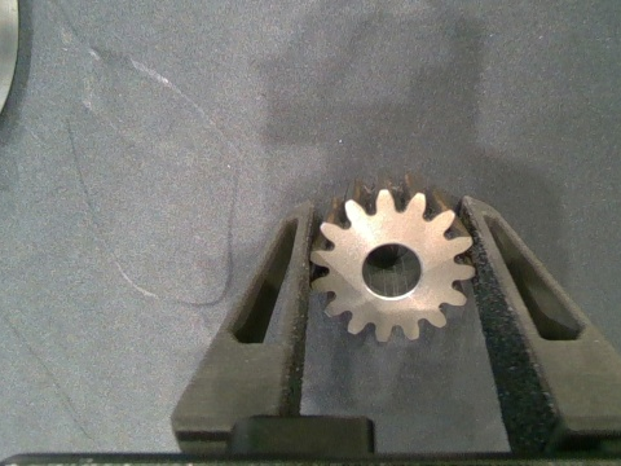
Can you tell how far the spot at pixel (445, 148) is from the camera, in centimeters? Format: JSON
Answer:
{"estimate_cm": 11.4}
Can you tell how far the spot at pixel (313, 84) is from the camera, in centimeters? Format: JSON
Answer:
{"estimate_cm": 11.4}
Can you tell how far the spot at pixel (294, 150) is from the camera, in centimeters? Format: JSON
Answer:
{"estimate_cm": 12.1}
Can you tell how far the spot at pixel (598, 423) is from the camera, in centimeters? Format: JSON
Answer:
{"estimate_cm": 5.8}
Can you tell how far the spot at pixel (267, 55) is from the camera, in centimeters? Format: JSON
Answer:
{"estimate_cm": 11.4}
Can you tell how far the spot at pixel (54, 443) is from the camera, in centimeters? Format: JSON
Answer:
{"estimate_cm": 17.7}
